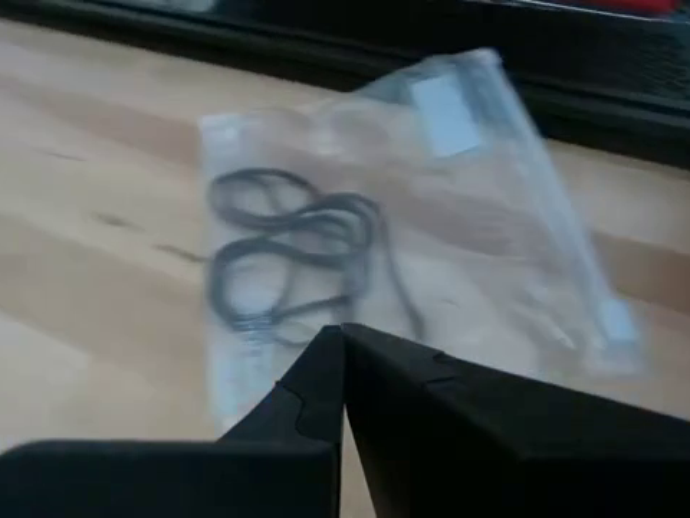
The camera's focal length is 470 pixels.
**need width of the white label at <446, 115>**
0.9 inches

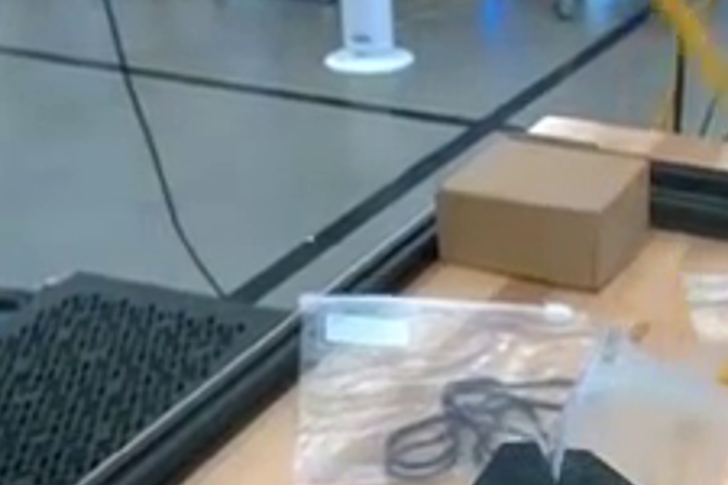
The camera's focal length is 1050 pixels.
**need width of the small brown cardboard box at <548, 202>**
5.3 inches

